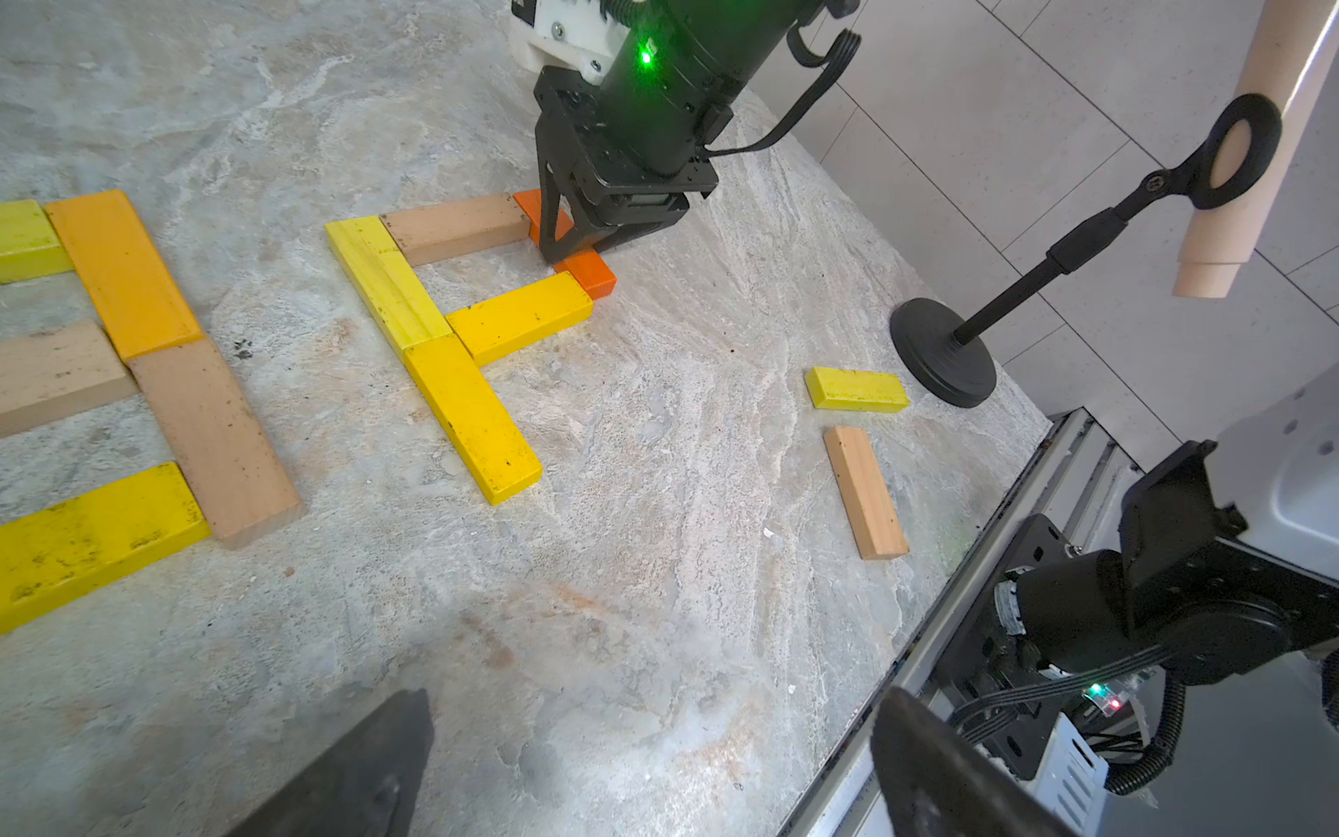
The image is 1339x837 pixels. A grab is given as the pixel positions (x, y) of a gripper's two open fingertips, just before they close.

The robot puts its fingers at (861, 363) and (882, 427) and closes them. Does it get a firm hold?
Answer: Yes

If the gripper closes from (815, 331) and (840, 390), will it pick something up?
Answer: No

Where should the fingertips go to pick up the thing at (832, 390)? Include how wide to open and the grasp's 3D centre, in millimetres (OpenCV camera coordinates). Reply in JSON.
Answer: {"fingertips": [[843, 365], [866, 421]], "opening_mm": 50, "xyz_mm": [166, -34, 379]}

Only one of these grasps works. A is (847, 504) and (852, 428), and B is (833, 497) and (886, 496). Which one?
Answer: B

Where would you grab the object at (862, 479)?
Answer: [[821, 483], [893, 495]]

